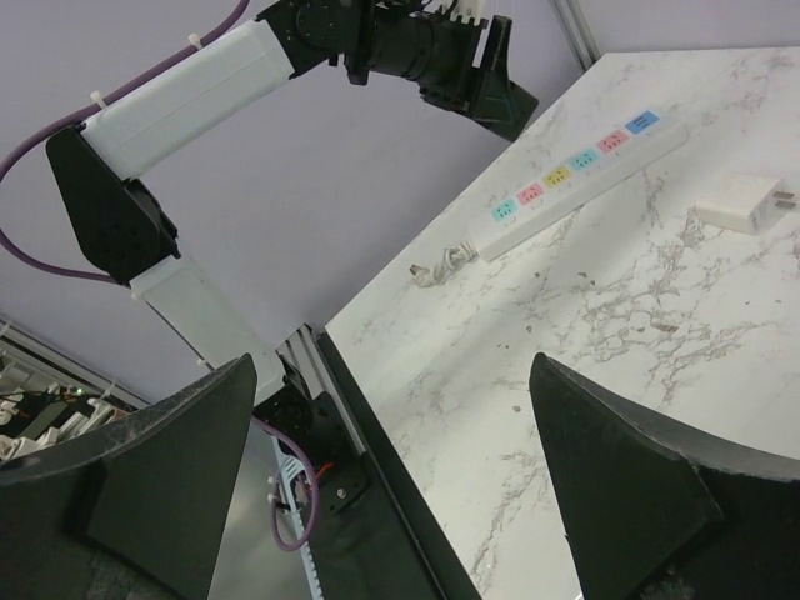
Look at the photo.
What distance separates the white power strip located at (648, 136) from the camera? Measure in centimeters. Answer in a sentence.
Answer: From where the picture was taken, the white power strip located at (648, 136) is about 61.5cm away.
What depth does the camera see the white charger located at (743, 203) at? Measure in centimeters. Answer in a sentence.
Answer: In this image, the depth of the white charger located at (743, 203) is roughly 47.2cm.
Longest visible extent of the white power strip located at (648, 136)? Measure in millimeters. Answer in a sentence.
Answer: In the real world, the longest dimension of the white power strip located at (648, 136) is about 296mm.
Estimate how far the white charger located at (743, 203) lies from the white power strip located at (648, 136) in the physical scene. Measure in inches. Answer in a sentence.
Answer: The actual distance between the white power strip located at (648, 136) and the white charger located at (743, 203) is close to 7.2in.
